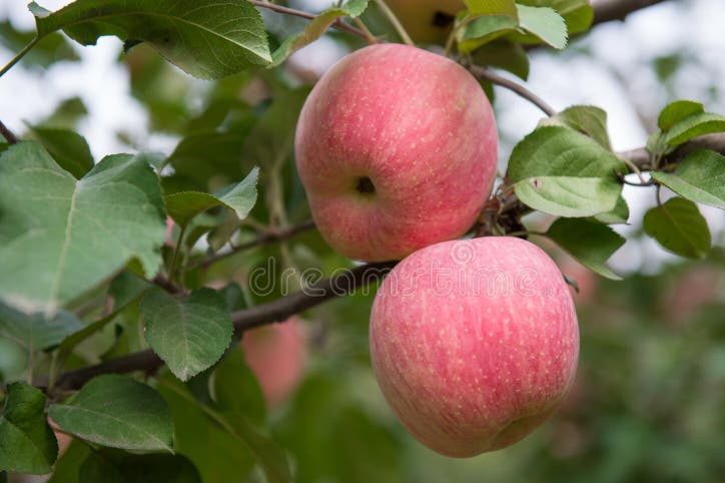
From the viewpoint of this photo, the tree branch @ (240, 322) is 47.1 centimeters away.
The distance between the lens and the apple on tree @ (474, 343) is 39.8 centimeters.
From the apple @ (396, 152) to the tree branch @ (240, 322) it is 10.5 centimeters.
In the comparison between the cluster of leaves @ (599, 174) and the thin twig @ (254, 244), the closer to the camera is the cluster of leaves.
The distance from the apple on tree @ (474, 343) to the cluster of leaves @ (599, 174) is 8.2 centimeters.
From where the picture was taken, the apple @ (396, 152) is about 41.7 centimeters away.
